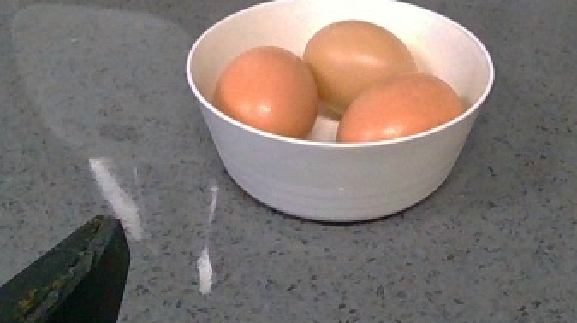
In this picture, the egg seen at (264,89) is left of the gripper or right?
Left, that's it.
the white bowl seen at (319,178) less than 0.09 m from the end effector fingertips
no
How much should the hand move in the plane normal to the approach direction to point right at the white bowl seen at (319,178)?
Shift 0.015 m to the left and 0.075 m down.
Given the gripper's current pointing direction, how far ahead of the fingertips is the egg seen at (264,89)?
Close to 0.153 m.
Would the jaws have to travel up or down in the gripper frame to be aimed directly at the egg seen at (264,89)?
To aim directly at the egg seen at (264,89), the end effector must shift, in its own frame, down.
